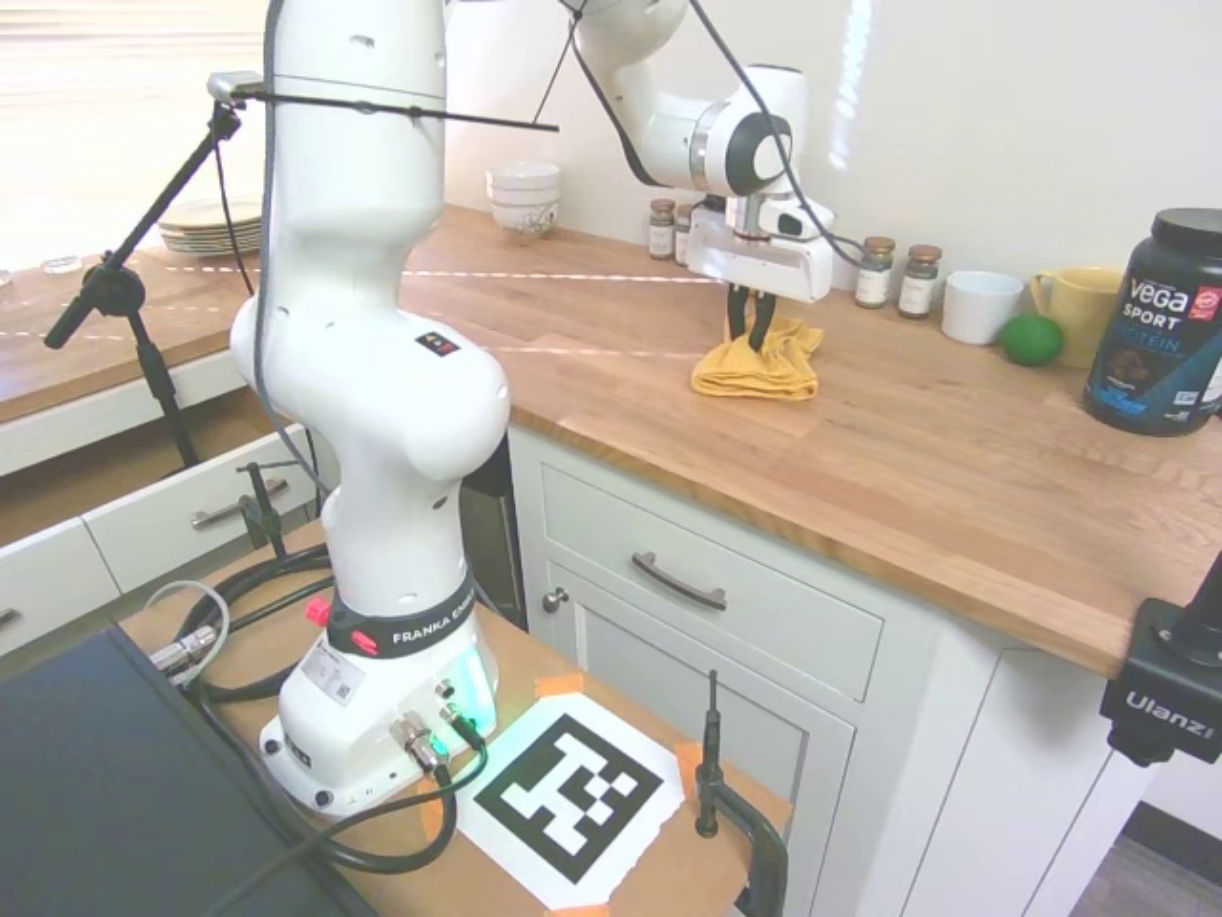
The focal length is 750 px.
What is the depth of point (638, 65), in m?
0.775
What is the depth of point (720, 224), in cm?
95.6
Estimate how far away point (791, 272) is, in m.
0.916
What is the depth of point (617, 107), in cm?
79.0
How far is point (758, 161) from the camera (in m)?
0.795
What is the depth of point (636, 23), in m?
0.615
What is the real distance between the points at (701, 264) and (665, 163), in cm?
18.9
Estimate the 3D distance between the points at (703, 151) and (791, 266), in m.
0.192
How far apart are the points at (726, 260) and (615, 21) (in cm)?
40.0
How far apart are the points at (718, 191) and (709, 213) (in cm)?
15.7
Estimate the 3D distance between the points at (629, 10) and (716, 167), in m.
0.220
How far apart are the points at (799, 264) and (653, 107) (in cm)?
24.9
